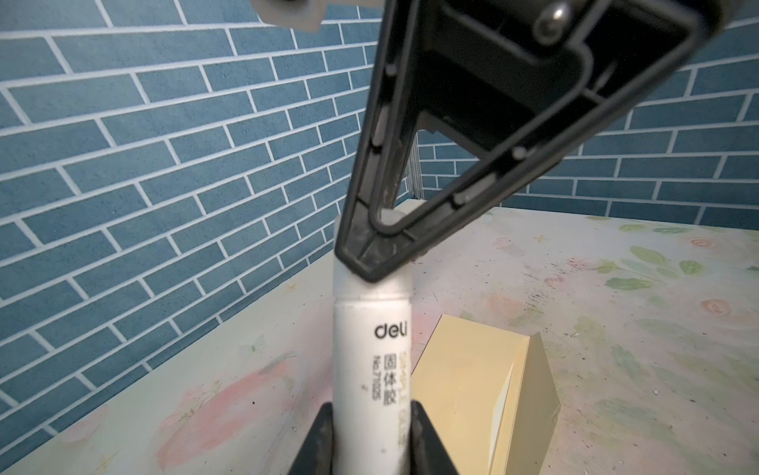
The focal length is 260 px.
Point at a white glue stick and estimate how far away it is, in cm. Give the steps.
Position in the image: (372, 307)
Edges: (333, 366), (410, 367)
Size in the image = sqrt((410 - 333)^2 + (367 - 366)^2) = 77 px
True size: about 2.2 cm
Depth = focal length * true size / size in the image = 260 * 2.2 / 77 = 7.4 cm
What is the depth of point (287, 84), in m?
0.520
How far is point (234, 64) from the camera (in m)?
0.453
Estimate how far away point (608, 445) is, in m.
0.230
